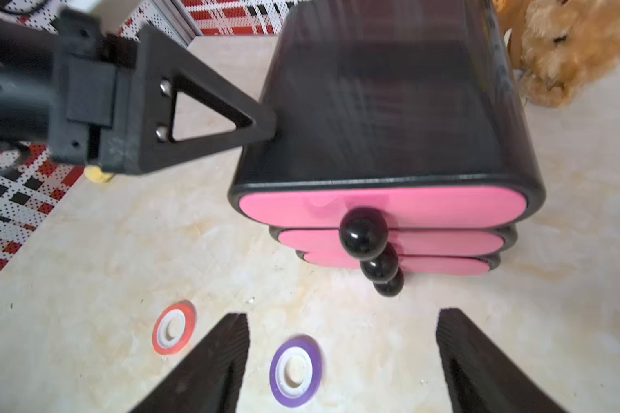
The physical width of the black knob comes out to 28 millimetres.
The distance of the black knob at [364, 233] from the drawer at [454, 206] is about 52 millimetres.
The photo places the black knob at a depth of 158 millimetres.
